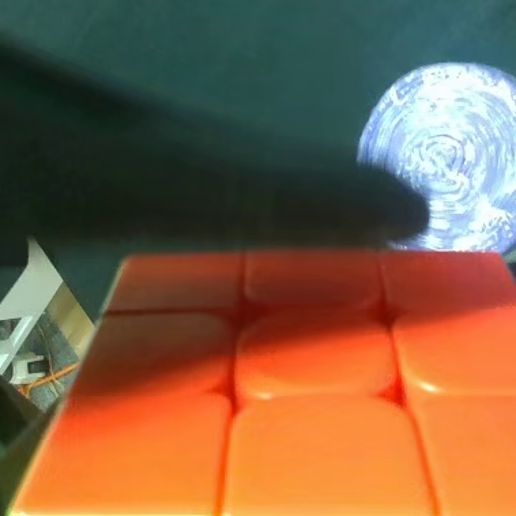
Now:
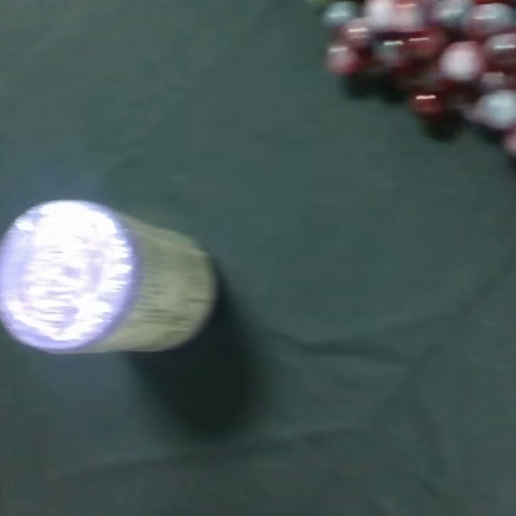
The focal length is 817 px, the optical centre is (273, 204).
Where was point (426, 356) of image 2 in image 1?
out of view
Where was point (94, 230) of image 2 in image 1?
[491, 106]
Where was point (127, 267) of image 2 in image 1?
out of view
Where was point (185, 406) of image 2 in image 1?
out of view
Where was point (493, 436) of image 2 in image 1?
out of view
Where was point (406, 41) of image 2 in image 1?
out of view
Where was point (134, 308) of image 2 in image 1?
out of view
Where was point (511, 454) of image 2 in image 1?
out of view
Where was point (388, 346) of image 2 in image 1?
out of view
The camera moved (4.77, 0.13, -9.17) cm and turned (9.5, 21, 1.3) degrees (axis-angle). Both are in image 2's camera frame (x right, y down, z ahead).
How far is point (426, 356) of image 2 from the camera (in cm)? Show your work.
In image 1: out of view, so can't triangulate
Depth ≈ 41.9 cm
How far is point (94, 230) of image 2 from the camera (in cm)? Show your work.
In image 1: (491, 106)
Lens distortion: small
With the camera's turn undone = (491, 106) rotated by (-9.5, -21, -1.3) degrees = (185, 243)
Shift in x = 185 − 94 = 91 px
Pixels from centre = 185 − 273 = -88 px
Depth = (focal length × move right − pixels from centre × move ahead) / shift = (817 × 4.77 − (-88) × (-9.17)) / 91 = (3897.09 − 806.96) / 91 = 3090.13 / 91 = 34.0 cm
